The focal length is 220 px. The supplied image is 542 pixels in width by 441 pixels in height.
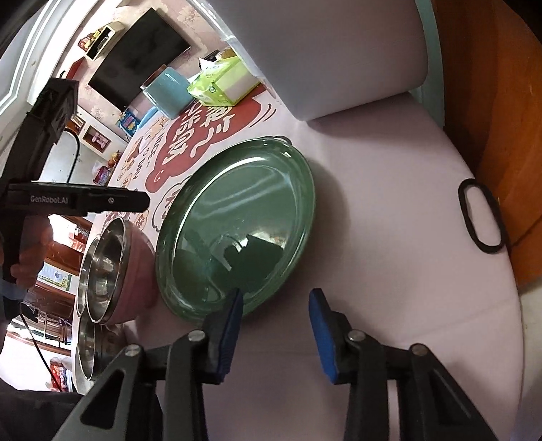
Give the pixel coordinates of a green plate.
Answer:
(238, 223)

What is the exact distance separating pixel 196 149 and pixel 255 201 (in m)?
0.195

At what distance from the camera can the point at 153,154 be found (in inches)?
17.66

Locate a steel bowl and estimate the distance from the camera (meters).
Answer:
(102,273), 0.214 meters

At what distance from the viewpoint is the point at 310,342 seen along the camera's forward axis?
0.120 meters

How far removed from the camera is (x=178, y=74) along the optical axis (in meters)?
0.439

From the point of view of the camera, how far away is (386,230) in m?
0.128

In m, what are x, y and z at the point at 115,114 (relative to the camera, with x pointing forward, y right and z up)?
(1.855, -1.803, 1.273)

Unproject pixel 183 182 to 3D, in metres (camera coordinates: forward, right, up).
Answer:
(0.293, -0.124, 0.056)

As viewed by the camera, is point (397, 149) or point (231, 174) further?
point (231, 174)

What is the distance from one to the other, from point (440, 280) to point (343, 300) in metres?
0.063

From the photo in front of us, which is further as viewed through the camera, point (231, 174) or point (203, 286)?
point (231, 174)

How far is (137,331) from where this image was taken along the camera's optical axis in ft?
0.689

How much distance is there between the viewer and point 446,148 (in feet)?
0.411

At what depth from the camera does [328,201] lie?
0.160 meters

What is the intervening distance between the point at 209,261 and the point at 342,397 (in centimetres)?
14.8

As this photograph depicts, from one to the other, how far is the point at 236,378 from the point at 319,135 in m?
0.221

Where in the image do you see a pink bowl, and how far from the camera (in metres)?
(138, 273), 0.175 metres

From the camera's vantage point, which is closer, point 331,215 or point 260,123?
point 331,215

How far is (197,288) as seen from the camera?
6.86 inches
